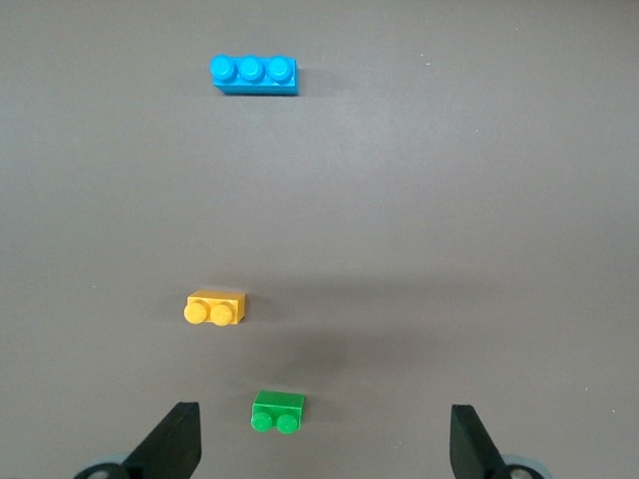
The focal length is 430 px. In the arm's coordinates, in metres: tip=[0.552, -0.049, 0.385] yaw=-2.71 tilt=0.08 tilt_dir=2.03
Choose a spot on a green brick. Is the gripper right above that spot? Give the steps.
Green brick: pixel (276, 408)
Going straight down, the gripper lands at: (345, 251)
Offset right in the image ≈ -0.092 m
Offset up in the image ≈ -0.195 m
Image right, in the arm's axes = (cos(yaw), sin(yaw)) = (cos(-2.71), sin(-2.71)) = (-0.908, -0.418)
Image up, in the arm's axes = (-sin(yaw), cos(yaw)) = (0.418, -0.908)
Move = offset right × image right + offset up × image up = -0.092 × (-0.908, -0.418) + (-0.195) × (0.418, -0.908) = (0.002, 0.216) m
Goal = tip + move = (0.552, -0.049) + (0.002, 0.216) = (0.554, 0.167) m
Length of the move = √(0.002² + 0.216²) = 0.216 m
Lined up (within 0.02 m)? 0.216 ≥ 0.02, so no
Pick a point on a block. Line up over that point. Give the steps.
Block: pixel (237, 76)
Going straight down, the gripper lands at: (345, 251)
Offset right in the image ≈ -0.117 m
Offset up in the image ≈ 0.209 m
Image right, in the arm's axes = (cos(yaw), sin(yaw)) = (cos(-2.71), sin(-2.71)) = (-0.908, -0.418)
Image up, in the arm's axes = (-sin(yaw), cos(yaw)) = (0.418, -0.908)
Move = offset right × image right + offset up × image up = -0.117 × (-0.908, -0.418) + 0.209 × (0.418, -0.908) = (0.194, -0.141) m
Goal = tip + move = (0.552, -0.049) + (0.194, -0.141) = (0.746, -0.190) m
Length of the move = √(0.194² + (-0.141)²) = 0.240 m
Lined up before moving (within 0.02 m)? 0.240 ≥ 0.02, so no
